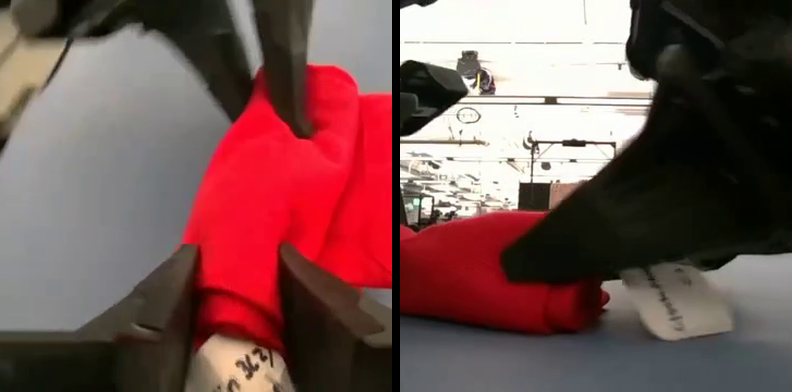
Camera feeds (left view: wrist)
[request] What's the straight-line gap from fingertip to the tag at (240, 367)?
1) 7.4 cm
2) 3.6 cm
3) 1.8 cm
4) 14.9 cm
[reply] 2
